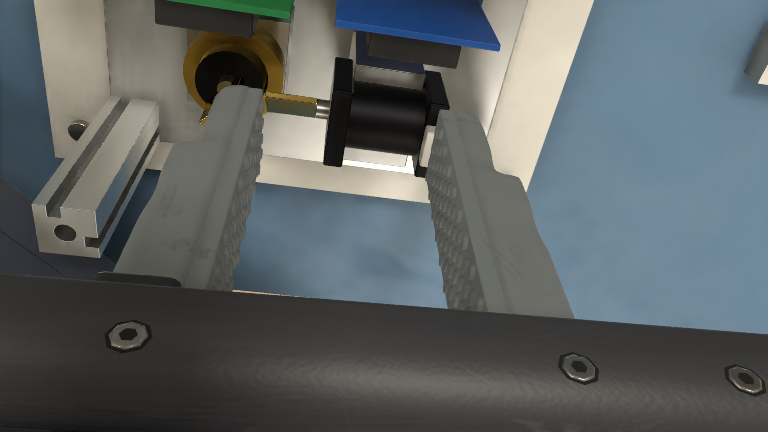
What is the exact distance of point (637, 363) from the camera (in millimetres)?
77

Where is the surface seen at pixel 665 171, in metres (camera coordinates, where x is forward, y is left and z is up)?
(0.301, -0.131, 0.021)

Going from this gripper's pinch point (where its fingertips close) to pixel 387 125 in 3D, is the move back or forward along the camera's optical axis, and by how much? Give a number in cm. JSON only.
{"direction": "forward", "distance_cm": 3.6}

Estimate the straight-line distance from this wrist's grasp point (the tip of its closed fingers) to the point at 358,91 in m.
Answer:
0.04

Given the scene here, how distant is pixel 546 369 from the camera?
0.243 ft

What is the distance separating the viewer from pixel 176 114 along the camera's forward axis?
256 millimetres

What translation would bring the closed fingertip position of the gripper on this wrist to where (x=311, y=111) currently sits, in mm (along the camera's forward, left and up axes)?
(43, 14, 13)

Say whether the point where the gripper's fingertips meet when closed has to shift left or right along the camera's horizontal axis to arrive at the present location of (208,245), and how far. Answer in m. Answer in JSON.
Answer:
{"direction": "left", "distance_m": 0.019}

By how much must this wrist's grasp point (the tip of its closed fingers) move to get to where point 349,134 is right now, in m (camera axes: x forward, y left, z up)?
(0.037, 0.002, 0.005)

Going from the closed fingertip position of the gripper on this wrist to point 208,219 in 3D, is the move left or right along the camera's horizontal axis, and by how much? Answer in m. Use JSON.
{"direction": "left", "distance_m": 0.021}

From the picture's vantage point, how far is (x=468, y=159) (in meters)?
0.14

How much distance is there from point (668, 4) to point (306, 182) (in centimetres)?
16.3

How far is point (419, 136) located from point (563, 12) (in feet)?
0.28

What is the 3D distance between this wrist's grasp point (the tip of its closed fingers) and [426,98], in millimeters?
47

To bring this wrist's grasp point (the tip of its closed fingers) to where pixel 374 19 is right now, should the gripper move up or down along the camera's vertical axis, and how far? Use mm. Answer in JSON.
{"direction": "up", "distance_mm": 34}

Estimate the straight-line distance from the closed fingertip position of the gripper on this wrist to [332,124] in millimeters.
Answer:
33

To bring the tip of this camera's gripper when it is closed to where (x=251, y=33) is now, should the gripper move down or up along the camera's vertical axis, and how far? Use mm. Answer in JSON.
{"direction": "up", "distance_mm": 29}

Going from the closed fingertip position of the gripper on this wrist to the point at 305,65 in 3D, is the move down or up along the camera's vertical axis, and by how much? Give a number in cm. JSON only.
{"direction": "up", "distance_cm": 3.7}

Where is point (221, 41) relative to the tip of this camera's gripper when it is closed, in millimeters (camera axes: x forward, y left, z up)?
(47, 44, 36)
